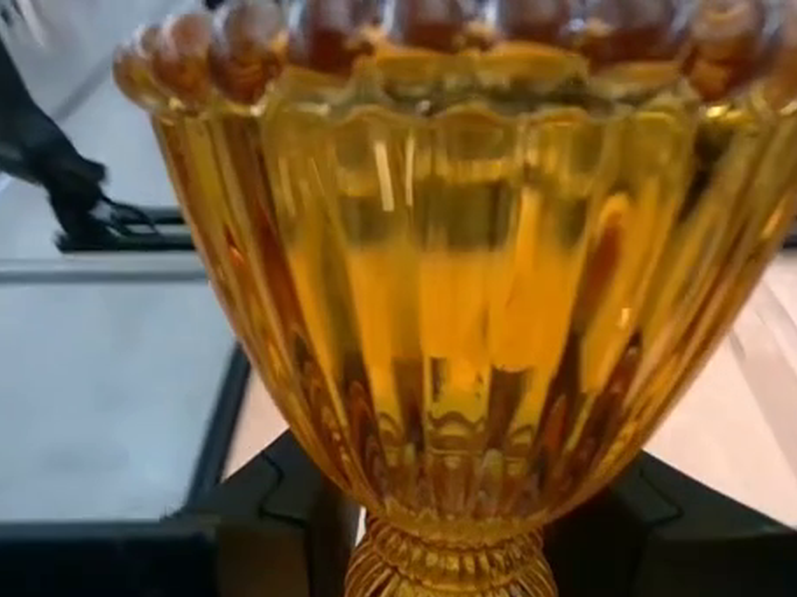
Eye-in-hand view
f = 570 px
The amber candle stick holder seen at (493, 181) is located 6.8 centimeters from the end effector's fingertips.
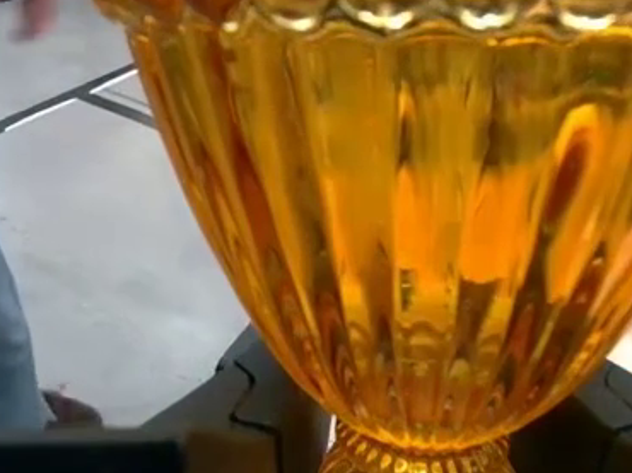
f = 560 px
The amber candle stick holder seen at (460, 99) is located 6.7 centimeters from the end effector's fingertips.
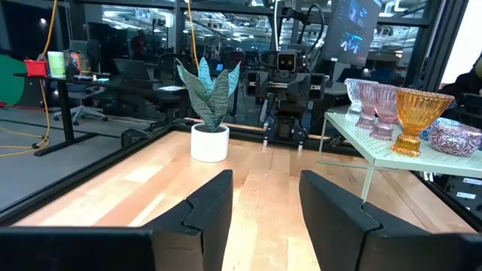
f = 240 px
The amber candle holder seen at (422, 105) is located 33.0 centimeters from the end effector's fingertips.
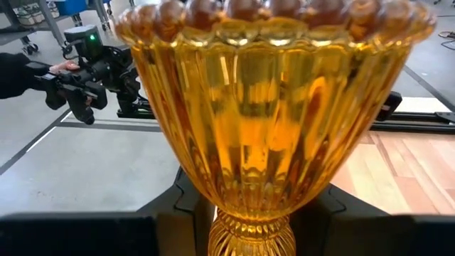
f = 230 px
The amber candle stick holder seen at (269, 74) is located 6.6 centimeters from the end effector's fingertips.
